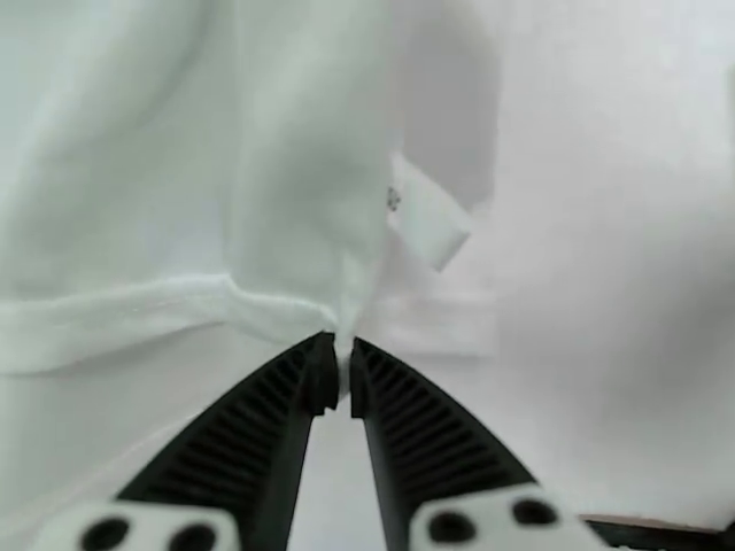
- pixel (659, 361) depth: 0.171m
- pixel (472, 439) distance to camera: 0.092m
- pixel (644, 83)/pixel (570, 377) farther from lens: pixel (570, 377)
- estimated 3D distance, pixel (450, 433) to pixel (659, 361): 0.112m
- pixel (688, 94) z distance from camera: 0.140m
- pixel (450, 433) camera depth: 0.094m
